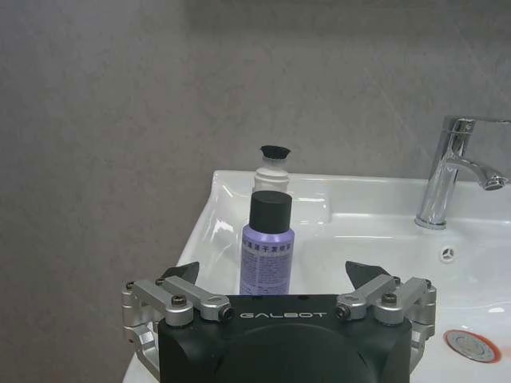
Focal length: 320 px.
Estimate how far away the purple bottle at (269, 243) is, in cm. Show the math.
True size ~ 4.1 cm
Endpoints: (242, 241), (292, 245)
Apparent size = sqrt((292 - 242)**2 + (245 - 241)**2) = 50 px
Depth = focal length * true size / apparent size = 320 * 4.1 / 50 = 26.2 cm
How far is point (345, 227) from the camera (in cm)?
52.5
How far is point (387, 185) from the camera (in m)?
0.55
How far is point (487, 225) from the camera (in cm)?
57.3
